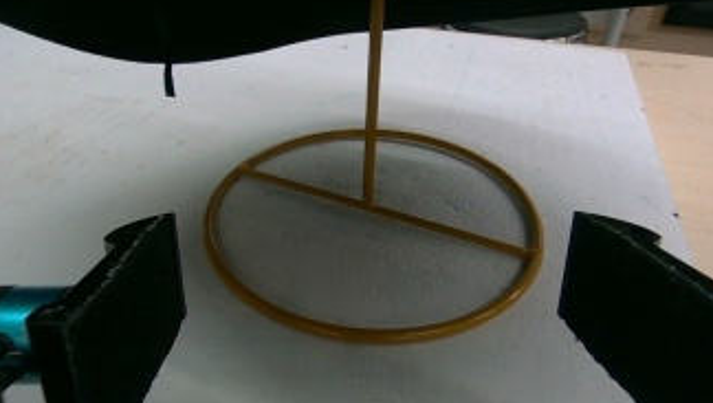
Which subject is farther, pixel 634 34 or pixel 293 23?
pixel 634 34

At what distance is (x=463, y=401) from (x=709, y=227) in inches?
7.62

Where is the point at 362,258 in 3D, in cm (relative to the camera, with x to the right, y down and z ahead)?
(0.2, 2.5, 20.7)

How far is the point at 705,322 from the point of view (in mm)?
70

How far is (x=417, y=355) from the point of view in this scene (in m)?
0.168

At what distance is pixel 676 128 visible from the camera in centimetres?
35.9

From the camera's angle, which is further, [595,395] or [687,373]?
[595,395]

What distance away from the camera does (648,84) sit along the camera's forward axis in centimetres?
42.7

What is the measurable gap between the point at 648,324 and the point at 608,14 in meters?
1.940

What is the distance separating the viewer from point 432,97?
34.7 cm

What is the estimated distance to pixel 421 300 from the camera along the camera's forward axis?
0.620ft

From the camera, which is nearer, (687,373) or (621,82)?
(687,373)

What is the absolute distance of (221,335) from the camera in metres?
0.171

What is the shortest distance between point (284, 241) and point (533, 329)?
10.8 centimetres

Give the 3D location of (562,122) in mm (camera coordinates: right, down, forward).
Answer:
(132, -51, 321)

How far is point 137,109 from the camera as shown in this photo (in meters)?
0.323

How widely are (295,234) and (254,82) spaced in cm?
18.6
